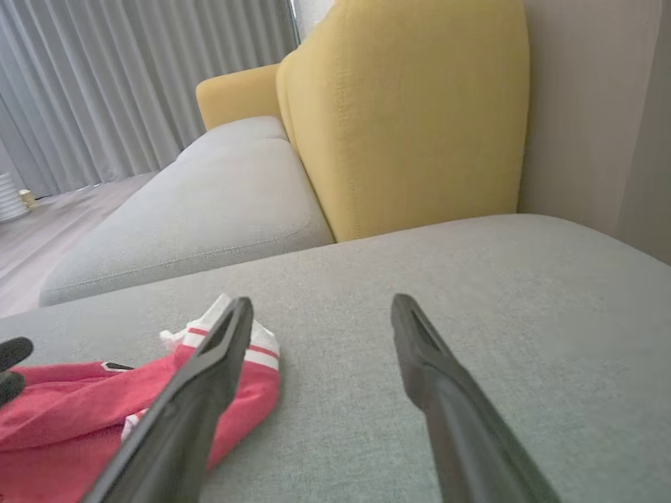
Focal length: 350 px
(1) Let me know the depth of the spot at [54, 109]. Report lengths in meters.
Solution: Approximately 3.171 meters.
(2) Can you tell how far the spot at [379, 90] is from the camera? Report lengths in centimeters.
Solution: Roughly 48.7 centimeters.
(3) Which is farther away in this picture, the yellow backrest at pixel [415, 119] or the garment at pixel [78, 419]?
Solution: Farther: the yellow backrest
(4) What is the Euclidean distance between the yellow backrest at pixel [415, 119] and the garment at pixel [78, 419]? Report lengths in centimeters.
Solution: They're about 50.4 centimeters apart.
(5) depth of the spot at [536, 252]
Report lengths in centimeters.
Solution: 36.2 centimeters.
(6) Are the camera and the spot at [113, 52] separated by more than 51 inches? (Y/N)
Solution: Y
